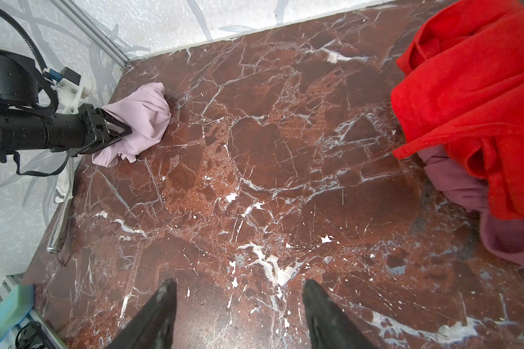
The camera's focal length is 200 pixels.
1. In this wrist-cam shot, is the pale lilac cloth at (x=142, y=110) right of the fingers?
Nope.
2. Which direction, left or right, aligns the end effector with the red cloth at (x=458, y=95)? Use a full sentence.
For alignment with the red cloth at (x=458, y=95), the direction of travel is right.
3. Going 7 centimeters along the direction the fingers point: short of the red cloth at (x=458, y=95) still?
Yep.
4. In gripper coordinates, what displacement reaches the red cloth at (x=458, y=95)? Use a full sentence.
Using the gripper's own axes, the move from the fingertips to the red cloth at (x=458, y=95) is 20.6 centimeters right, 6.9 centimeters up and 12.9 centimeters forward.
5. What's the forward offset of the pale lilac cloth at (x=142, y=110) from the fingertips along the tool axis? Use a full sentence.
Along the tool axis, the pale lilac cloth at (x=142, y=110) sits beyond the tool tip by 38.1 centimeters.
